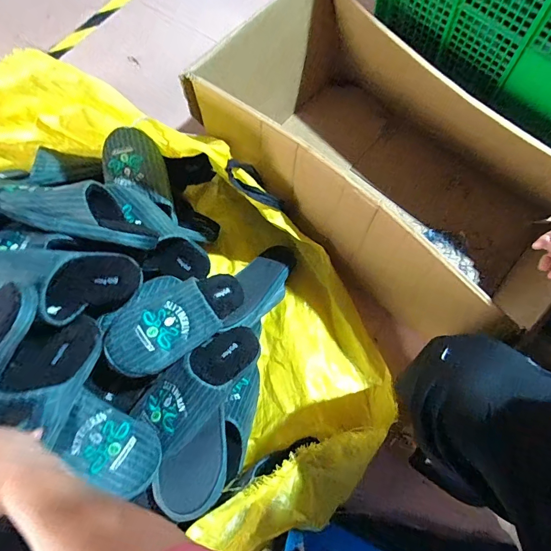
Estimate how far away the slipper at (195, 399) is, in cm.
60.5
